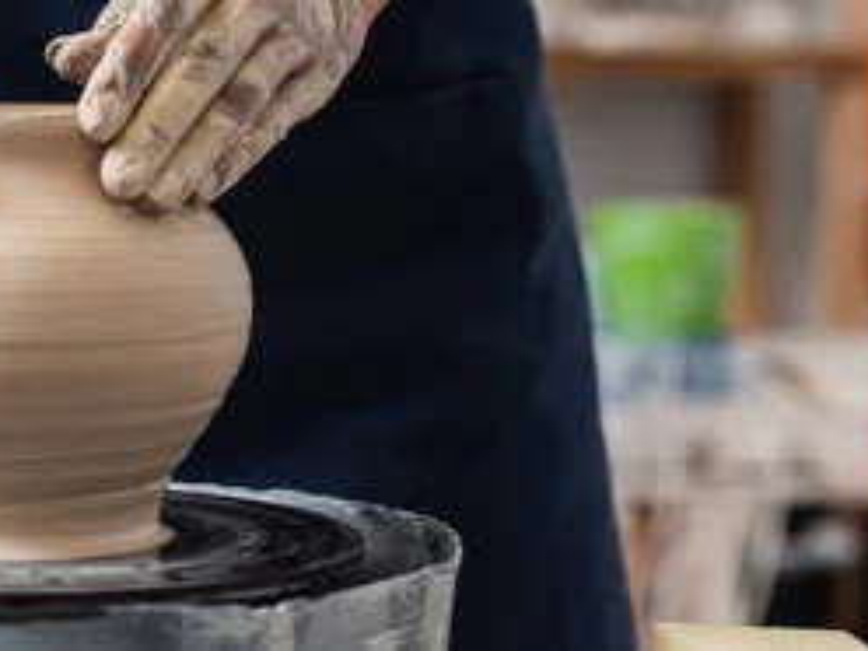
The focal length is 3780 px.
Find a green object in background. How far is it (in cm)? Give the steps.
Position in the image: (663, 267)
Edges: (593, 274), (736, 257)
Size in pixels = sqrt((736 - 593)**2 + (274 - 257)**2) = 144 px
Real size ~ 11.0 cm
Distance = focal length * real size / size in pixels = 3780 * 11.0 / 144 = 288.8 cm
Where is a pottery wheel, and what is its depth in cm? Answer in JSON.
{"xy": [169, 572], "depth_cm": 143.6}
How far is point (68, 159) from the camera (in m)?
1.466
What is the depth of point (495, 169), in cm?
185.0
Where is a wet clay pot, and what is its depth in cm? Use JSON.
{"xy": [8, 348], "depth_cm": 144.6}
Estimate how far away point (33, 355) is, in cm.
144.5
